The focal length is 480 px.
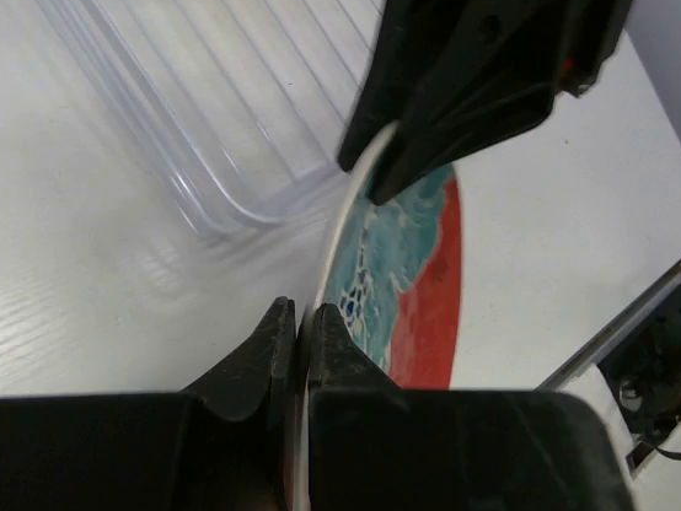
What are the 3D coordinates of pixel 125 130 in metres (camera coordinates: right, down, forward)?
(-0.126, -0.074, 0.278)

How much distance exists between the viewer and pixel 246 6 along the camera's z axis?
13.32 inches

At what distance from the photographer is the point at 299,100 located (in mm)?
343

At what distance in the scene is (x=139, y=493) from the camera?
0.030 meters

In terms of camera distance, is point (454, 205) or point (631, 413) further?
point (631, 413)

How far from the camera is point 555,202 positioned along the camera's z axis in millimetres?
459

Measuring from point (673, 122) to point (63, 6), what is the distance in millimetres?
723

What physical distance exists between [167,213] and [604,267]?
1.347ft

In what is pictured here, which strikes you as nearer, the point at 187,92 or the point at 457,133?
the point at 457,133

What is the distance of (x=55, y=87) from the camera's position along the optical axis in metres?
0.264

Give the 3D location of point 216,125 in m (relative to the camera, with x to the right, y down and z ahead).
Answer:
(-0.080, -0.084, 0.308)

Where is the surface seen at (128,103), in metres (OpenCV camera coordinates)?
(-0.127, -0.091, 0.282)

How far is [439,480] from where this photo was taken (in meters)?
0.030

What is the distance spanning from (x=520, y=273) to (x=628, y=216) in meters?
0.191

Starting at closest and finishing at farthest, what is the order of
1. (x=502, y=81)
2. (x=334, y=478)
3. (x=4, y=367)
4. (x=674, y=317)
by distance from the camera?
(x=334, y=478) → (x=502, y=81) → (x=4, y=367) → (x=674, y=317)

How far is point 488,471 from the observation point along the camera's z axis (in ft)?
0.101

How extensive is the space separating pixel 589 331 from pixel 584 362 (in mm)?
32

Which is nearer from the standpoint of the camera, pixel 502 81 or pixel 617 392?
pixel 502 81

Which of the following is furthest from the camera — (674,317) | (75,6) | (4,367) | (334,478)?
(674,317)

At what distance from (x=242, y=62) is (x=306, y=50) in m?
0.055

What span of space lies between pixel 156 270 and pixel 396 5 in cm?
18.9

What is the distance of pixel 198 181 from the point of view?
0.294 m

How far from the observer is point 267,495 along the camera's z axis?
6.5cm
